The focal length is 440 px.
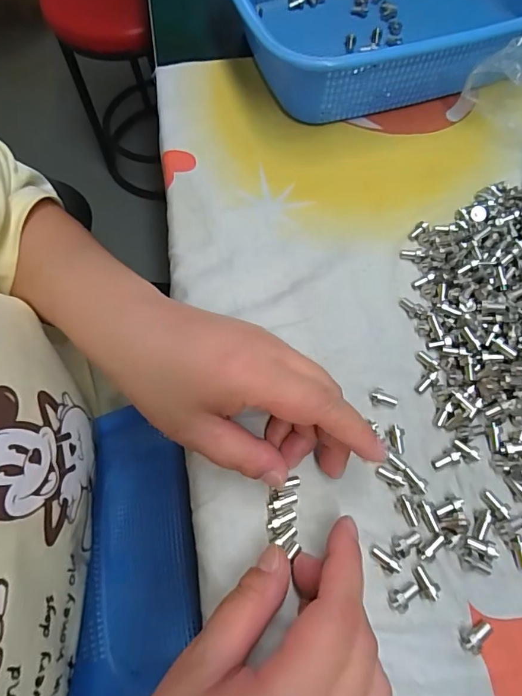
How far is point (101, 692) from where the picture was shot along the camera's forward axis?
1.235ft

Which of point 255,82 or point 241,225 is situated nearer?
point 241,225

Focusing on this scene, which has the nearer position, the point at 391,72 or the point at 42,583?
the point at 42,583

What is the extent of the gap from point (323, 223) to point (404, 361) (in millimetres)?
113

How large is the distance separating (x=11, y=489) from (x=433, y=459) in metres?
0.215

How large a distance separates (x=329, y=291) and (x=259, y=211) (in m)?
0.085

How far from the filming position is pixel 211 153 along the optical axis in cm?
34.4

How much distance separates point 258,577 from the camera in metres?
0.213

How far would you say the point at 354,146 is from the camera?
33.2 cm

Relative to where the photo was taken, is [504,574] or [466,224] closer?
[504,574]

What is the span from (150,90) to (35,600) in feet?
4.770

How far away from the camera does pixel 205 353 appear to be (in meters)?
0.207

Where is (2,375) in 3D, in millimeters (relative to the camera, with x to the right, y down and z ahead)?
(-125, 11, 229)

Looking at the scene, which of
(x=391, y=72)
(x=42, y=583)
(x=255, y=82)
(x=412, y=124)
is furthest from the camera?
(x=255, y=82)

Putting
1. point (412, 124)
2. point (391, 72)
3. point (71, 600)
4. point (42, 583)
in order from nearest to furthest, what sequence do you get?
1. point (42, 583)
2. point (71, 600)
3. point (391, 72)
4. point (412, 124)

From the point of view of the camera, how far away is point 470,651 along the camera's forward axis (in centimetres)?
22.2

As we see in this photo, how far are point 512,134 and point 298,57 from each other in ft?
0.593

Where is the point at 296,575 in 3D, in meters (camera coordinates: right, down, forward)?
(0.019, 0.109, 0.233)

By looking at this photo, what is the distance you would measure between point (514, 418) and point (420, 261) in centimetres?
11.3

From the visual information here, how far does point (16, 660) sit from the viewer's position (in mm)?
222

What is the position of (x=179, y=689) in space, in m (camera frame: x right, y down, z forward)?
(-0.029, 0.127, 0.188)

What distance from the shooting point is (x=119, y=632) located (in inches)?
15.41

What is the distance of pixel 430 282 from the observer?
28.3 centimetres
